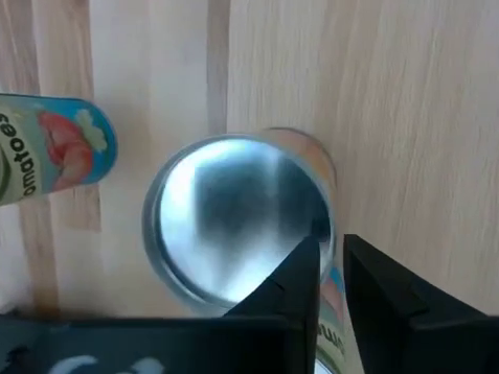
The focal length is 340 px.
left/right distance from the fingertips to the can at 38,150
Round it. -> 16 centimeters to the left
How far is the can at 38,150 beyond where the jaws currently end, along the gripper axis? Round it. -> 9 centimeters
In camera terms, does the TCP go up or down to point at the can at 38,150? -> Up
